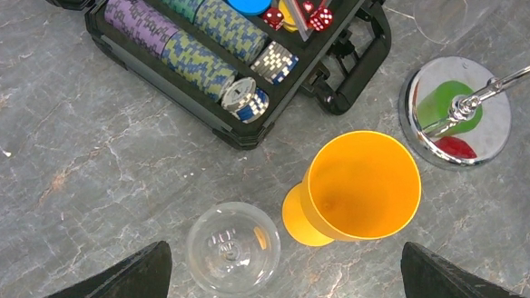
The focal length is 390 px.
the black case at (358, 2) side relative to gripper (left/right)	right
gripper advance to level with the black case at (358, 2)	36cm
